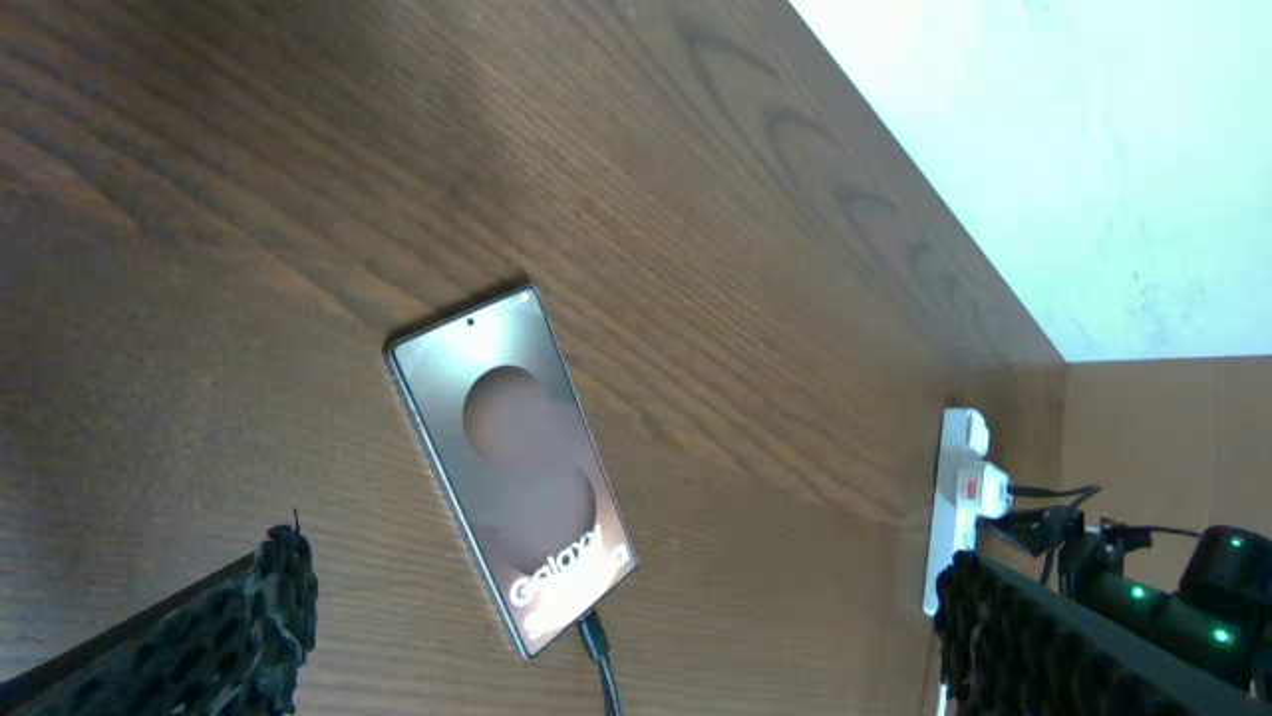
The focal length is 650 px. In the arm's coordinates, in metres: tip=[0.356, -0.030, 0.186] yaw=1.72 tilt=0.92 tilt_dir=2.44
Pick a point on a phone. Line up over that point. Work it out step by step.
Phone: pixel (479, 368)
Where the gripper would land: (261, 483)
Offset right in the image: about 0.081 m
Offset up in the image: about 0.047 m
Image right, in the arm's axes = (cos(yaw), sin(yaw)) = (cos(1.72), sin(1.72)) = (-0.149, 0.989)
Image up, in the arm's axes = (-sin(yaw), cos(yaw)) = (-0.989, -0.149)
Move = offset right * image right + offset up * image up = 0.081 * (-0.149, 0.989) + 0.047 * (-0.989, -0.149) = (-0.059, 0.073) m
Goal = tip + move = (0.356, -0.030) + (-0.059, 0.073) = (0.297, 0.043) m
Length of the move = sqrt((-0.059)^2 + 0.073^2) = 0.094 m
Already lined up (within 0.02 m)? 0.094 >= 0.02, so no
